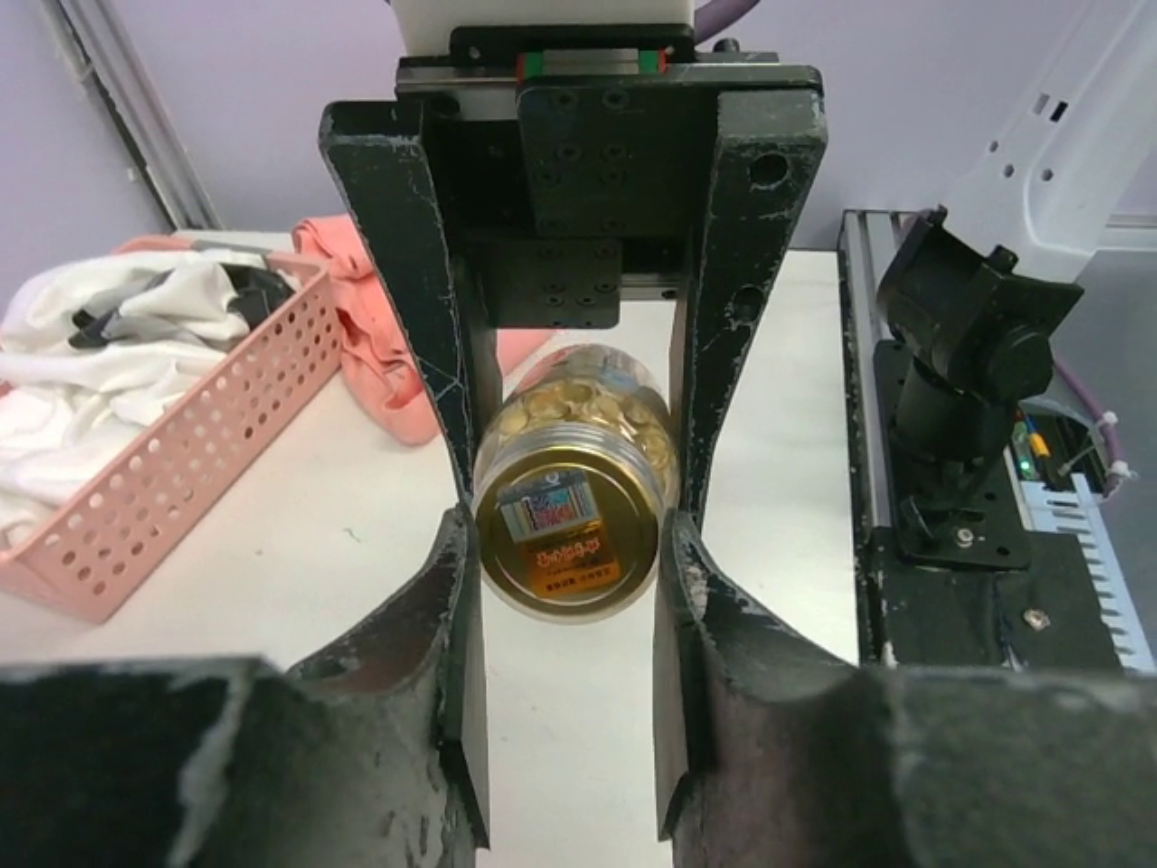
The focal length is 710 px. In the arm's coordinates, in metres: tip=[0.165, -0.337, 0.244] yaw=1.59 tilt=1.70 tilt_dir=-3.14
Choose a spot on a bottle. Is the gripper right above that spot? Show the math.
Bottle: at (575, 469)
Where the gripper would land: (578, 523)
Offset right in the image ≈ 0.002 m
Offset up in the image ≈ -0.002 m
Image right, in the arm's axes = (cos(yaw), sin(yaw)) = (cos(1.59), sin(1.59)) = (-0.019, 1.000)
Image up, in the arm's axes = (-sin(yaw), cos(yaw)) = (-1.000, -0.019)
Move = offset right × image right + offset up × image up = 0.002 × (-0.019, 1.000) + (-0.002) × (-1.000, -0.019) = (0.002, 0.002) m
New position = tip + move = (0.165, -0.337) + (0.002, 0.002) = (0.167, -0.335) m
Length of the move = √(0.002² + 0.002²) = 0.003 m
Lined up (within 0.02 m)? 0.003 < 0.02, so yes
